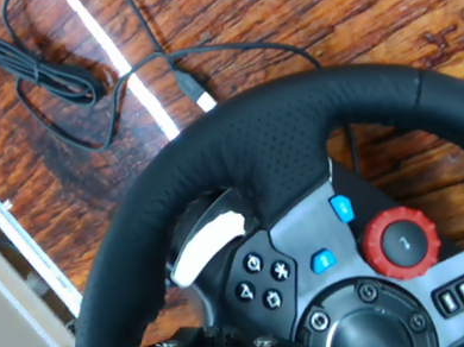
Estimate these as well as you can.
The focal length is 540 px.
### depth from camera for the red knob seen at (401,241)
25.6cm.

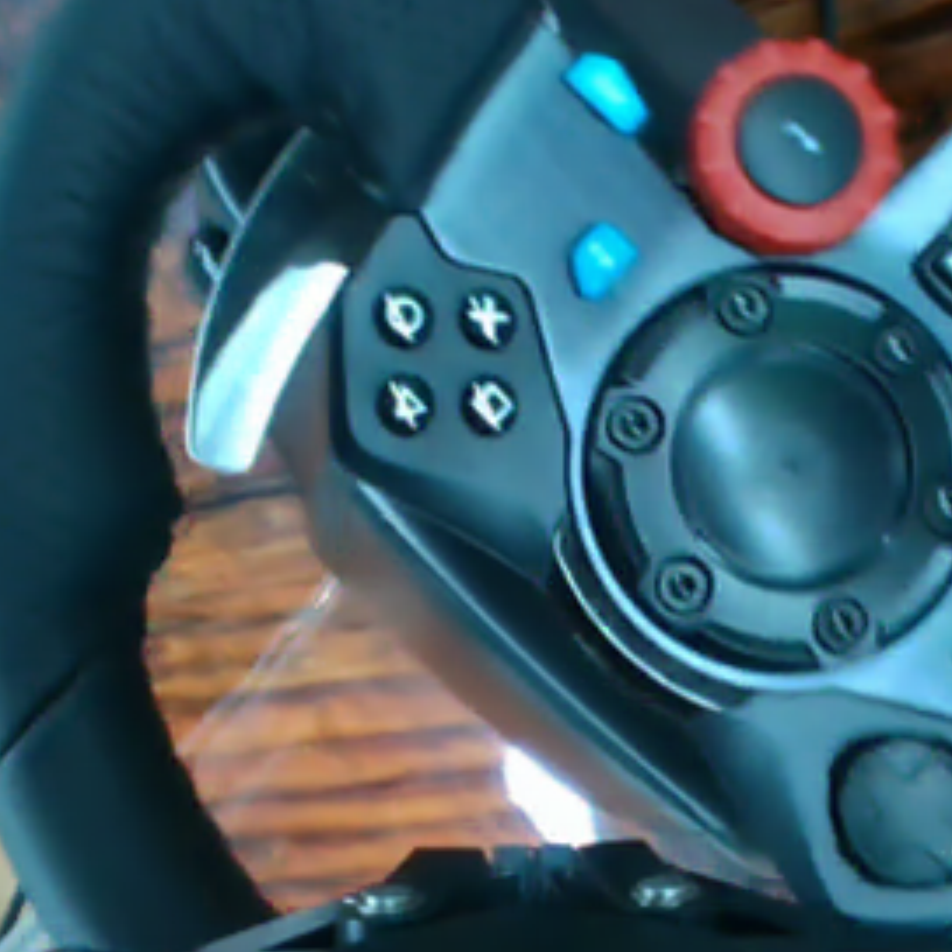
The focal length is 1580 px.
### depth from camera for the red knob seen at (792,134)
26.7cm.

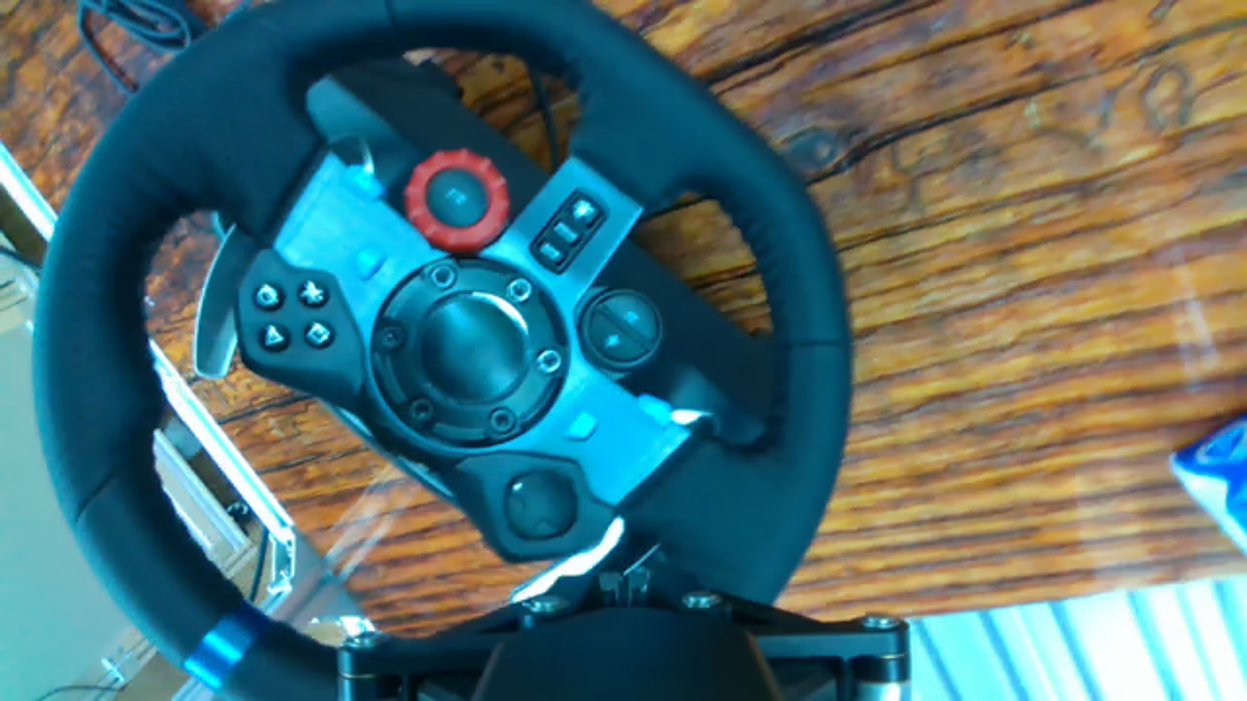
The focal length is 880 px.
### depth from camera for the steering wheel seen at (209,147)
29.7cm.

